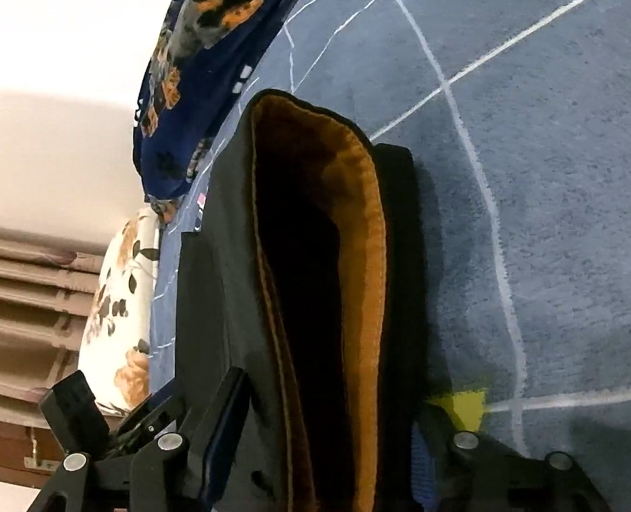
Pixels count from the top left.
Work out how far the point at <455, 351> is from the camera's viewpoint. 10 centimetres
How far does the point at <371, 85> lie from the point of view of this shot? 17 centimetres
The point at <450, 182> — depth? 11 centimetres
